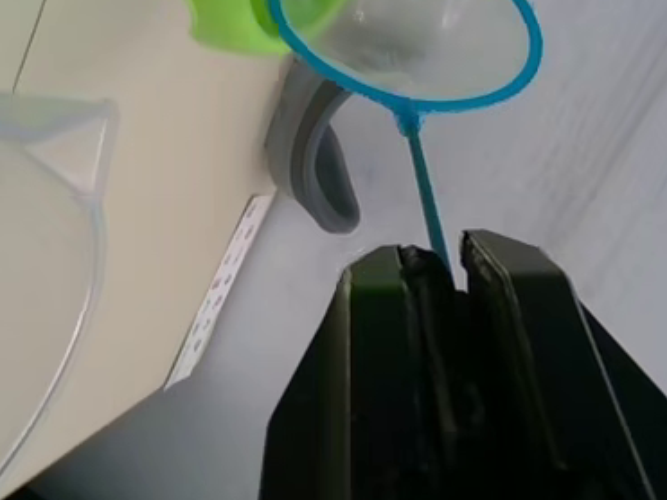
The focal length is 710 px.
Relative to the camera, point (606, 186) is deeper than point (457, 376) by 58 cm.
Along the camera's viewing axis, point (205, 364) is 78 cm out.
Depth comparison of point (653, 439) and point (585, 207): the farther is point (585, 207).
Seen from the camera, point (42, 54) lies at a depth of 29 cm.
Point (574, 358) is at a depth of 6 cm.
